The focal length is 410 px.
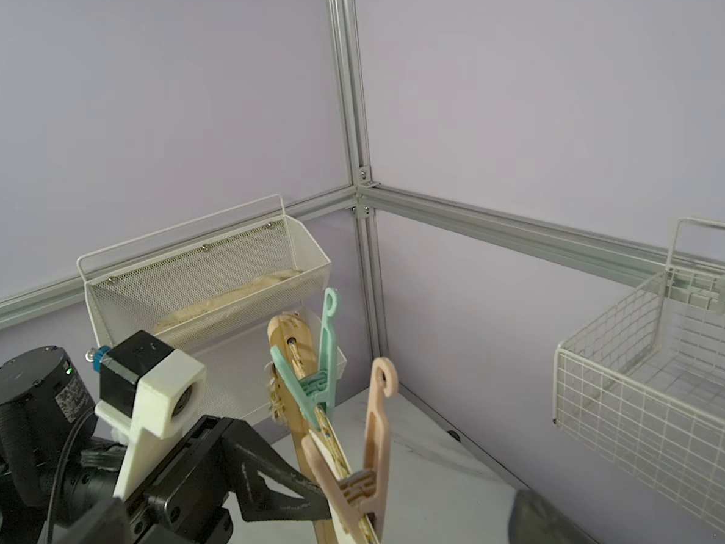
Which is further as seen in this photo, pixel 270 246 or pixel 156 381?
pixel 270 246

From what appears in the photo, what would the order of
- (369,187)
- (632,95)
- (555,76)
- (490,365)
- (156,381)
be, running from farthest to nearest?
1. (369,187)
2. (490,365)
3. (555,76)
4. (632,95)
5. (156,381)

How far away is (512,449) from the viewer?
2.242 ft

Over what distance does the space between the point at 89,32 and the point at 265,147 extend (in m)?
0.271

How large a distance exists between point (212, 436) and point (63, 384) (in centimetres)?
9.7

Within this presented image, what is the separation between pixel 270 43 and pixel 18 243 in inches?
17.67

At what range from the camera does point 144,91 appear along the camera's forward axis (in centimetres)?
54.1

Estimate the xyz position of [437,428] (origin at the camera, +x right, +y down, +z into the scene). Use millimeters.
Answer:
(133, 273, 782)

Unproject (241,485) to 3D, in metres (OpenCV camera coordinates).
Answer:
(-0.083, 0.135, 0.267)

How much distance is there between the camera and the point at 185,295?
0.622 metres

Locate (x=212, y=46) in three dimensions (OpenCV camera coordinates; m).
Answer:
(-0.220, -0.304, 0.578)

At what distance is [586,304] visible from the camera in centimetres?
50.0

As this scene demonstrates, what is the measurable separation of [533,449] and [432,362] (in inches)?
8.26

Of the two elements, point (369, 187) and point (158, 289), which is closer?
point (158, 289)

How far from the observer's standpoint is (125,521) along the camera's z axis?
89 mm

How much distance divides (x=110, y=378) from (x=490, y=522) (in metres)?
0.602

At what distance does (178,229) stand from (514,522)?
0.615 metres

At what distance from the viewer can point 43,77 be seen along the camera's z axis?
47.3cm

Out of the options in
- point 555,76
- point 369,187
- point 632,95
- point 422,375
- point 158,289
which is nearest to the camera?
point 632,95

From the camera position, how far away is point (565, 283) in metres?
0.510

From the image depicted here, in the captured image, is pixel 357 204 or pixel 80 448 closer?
pixel 80 448

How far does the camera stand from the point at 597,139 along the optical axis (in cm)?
43.6

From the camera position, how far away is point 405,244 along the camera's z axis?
2.445 feet
